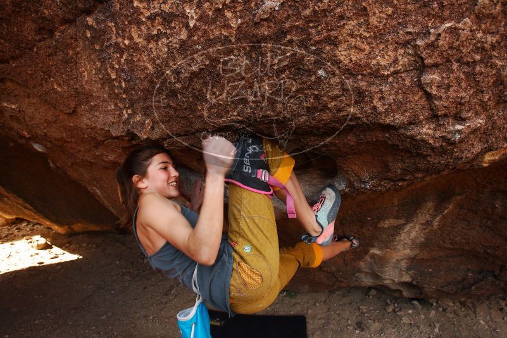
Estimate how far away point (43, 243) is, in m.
3.85
